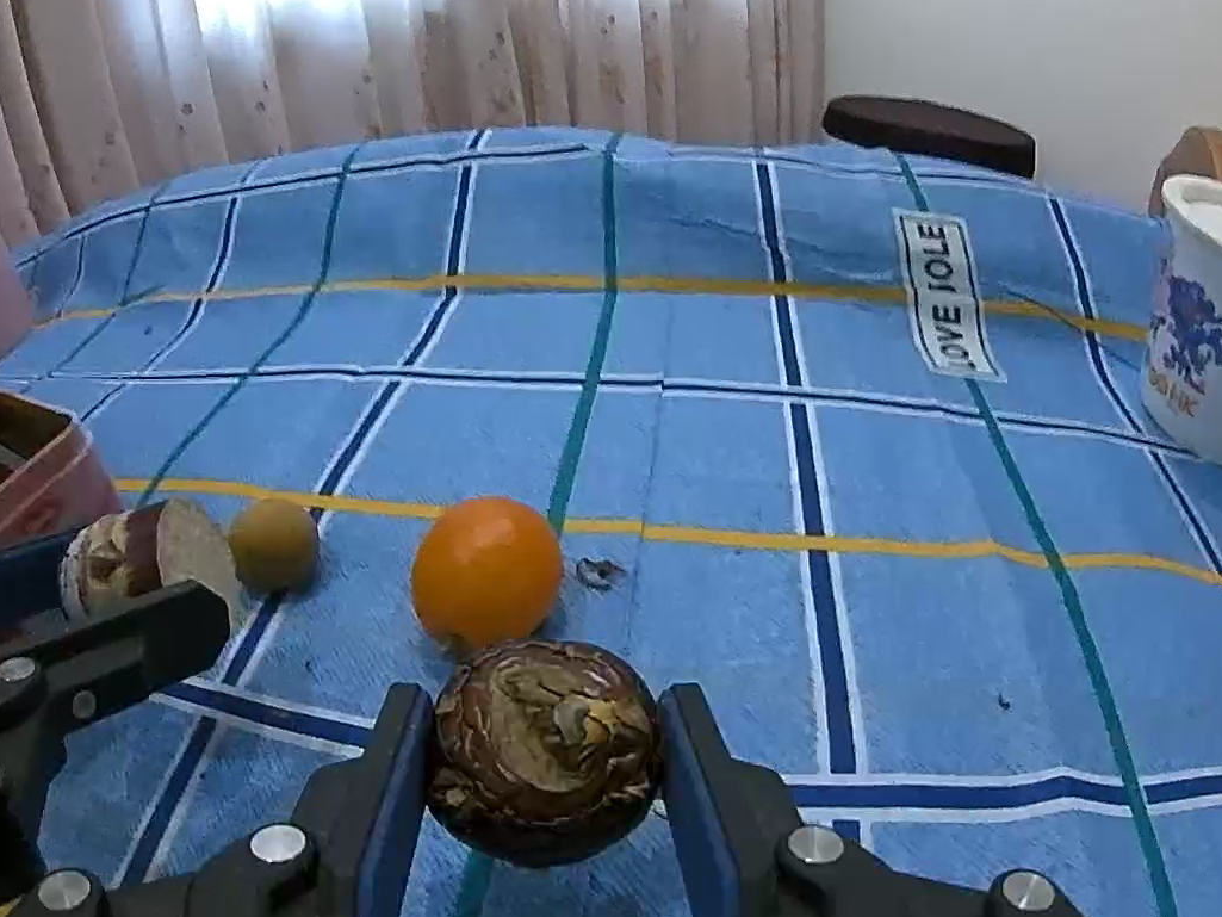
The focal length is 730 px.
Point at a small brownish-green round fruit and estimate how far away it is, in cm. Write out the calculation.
Position in the image: (275, 536)
Opposite edges: (266, 499), (282, 591)
Apparent span = √((282 - 266)² + (591 - 499)²) = 93 px
Real span ≈ 2.6 cm
Depth = focal length × real span / apparent span = 730 × 2.6 / 93 = 20.4 cm
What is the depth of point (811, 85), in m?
1.912
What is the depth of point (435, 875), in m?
0.136
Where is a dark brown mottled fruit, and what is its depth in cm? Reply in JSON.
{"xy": [546, 745], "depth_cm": 10.3}
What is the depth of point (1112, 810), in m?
0.116
